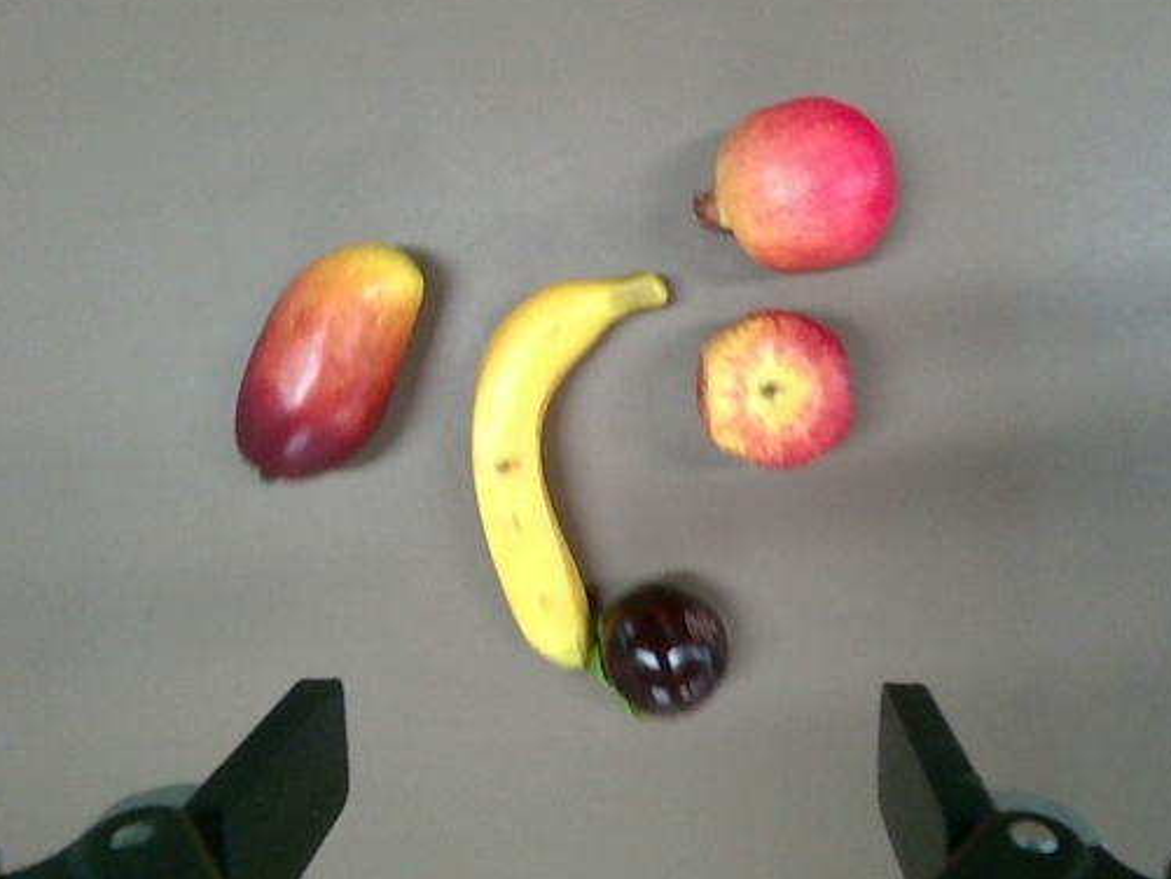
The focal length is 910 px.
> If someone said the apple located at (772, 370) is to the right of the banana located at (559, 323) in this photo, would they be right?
yes
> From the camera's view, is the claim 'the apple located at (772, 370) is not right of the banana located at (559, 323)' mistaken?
yes
